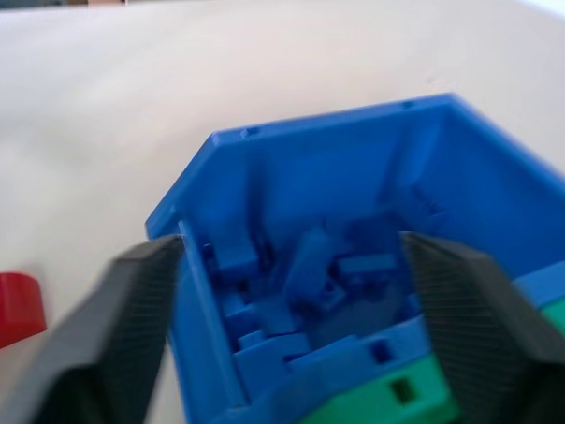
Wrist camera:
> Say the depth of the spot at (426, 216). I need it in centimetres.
22.8 cm
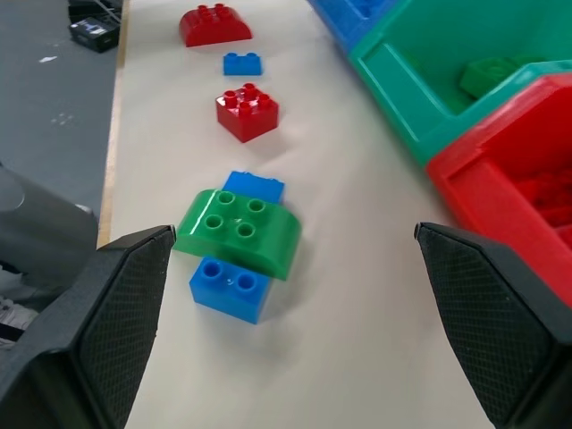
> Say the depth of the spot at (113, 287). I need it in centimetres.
6.5 cm
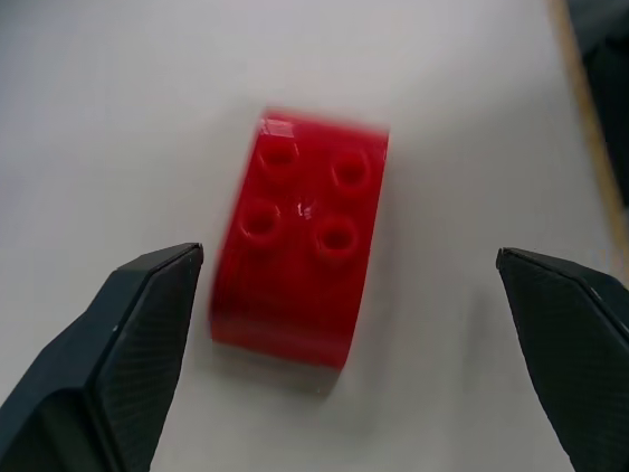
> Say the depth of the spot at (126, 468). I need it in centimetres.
6.4 cm
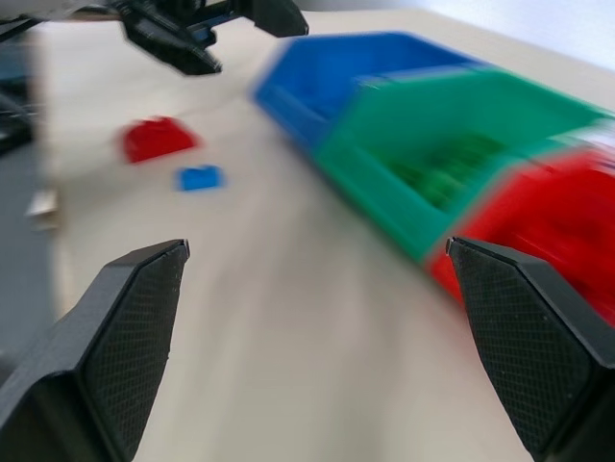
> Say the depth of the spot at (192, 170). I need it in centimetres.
29.3 cm
